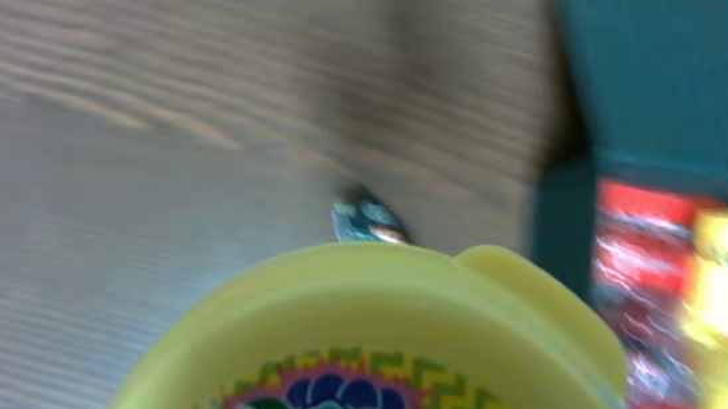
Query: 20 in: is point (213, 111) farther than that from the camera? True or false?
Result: false
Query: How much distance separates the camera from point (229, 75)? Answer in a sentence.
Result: That's 11.1 in.
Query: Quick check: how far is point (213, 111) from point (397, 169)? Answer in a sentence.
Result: That's roughly 4.9 in.
